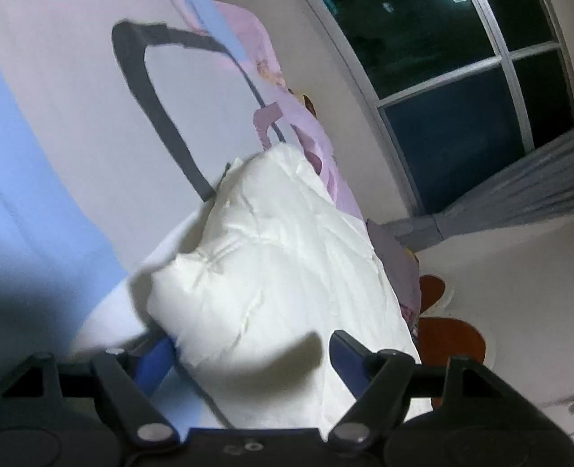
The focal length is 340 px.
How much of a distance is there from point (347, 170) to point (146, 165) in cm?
180.4

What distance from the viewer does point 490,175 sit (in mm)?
1837

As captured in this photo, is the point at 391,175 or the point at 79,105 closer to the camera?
the point at 79,105

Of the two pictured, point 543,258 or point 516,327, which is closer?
point 516,327

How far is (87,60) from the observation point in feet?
0.532

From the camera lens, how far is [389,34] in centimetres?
153.9

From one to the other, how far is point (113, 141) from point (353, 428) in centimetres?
18.1

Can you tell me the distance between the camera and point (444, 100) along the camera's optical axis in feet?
5.499

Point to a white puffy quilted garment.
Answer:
(276,262)

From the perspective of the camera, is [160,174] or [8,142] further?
[160,174]

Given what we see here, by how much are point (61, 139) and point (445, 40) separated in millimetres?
1993

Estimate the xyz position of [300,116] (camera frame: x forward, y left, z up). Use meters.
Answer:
(0.748, -0.034, 0.272)

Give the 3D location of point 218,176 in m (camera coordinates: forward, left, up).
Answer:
(0.264, 0.055, 0.046)

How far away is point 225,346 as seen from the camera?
0.433 ft

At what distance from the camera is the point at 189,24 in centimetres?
31.9

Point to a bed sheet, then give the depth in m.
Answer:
(38, 141), 0.120 m

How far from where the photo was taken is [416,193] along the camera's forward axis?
6.478 feet

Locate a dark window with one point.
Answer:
[457, 86]

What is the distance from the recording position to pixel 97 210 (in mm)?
144

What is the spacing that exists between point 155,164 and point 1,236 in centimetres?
11.5
